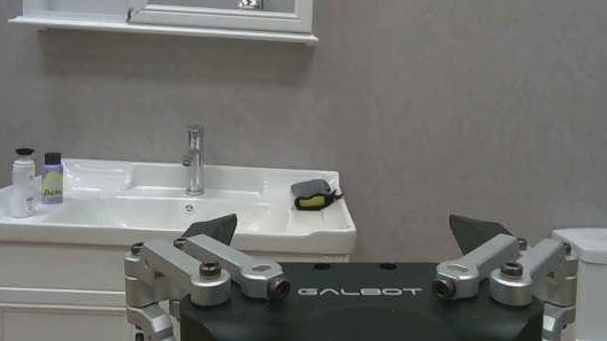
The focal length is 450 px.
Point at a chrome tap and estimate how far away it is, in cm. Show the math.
Position in the image: (193, 157)
Endpoints: (193, 125), (193, 194)
Apparent size = 194 - 125 = 69 px
Actual size ~ 19.3 cm
Depth = focal length * actual size / apparent size = 450 * 19.3 / 69 = 125.9 cm
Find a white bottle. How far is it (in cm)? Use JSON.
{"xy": [24, 169], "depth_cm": 93.3}
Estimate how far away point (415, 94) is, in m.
1.318
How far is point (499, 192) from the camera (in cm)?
135.6
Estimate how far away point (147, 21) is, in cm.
114.7
